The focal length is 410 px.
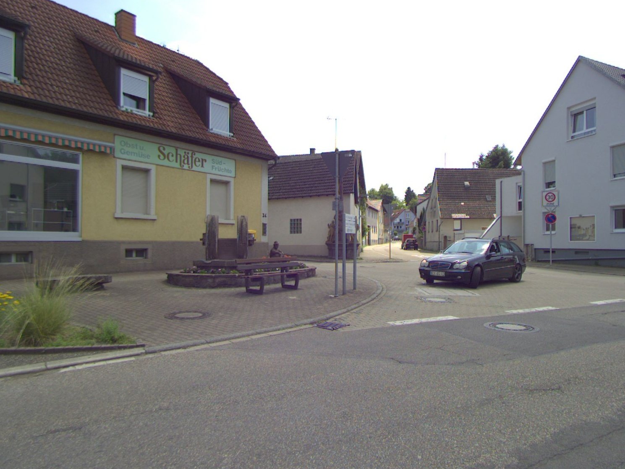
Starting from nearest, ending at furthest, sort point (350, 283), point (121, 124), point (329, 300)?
point (329, 300) < point (350, 283) < point (121, 124)

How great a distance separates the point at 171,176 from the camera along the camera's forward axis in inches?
596

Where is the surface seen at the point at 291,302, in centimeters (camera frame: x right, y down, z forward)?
(-41, 129, 822)

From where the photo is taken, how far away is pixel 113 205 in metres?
13.5

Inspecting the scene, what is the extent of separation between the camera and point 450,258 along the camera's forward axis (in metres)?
12.0

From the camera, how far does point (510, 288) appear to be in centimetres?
1094

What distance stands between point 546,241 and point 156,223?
73.4ft

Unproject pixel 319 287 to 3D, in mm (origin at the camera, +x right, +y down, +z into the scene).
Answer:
(190, 1276, 10373)

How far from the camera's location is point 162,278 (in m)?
11.7

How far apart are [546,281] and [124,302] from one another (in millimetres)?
11849

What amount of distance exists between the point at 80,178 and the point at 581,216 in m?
24.3

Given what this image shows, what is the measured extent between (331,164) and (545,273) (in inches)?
432

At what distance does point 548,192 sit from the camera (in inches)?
903

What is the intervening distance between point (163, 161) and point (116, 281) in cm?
548

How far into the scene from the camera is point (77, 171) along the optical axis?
41.7 ft

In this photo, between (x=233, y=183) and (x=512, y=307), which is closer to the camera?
(x=512, y=307)

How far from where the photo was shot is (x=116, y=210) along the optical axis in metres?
13.6

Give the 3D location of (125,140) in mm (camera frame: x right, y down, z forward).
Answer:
(-6174, -2971, 13844)

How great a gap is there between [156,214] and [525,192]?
22.8 m

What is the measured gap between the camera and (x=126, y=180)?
46.2 feet

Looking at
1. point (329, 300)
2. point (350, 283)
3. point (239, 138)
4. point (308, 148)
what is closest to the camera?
point (329, 300)

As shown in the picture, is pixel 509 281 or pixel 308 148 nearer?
pixel 509 281

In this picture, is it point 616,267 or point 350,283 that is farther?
point 616,267
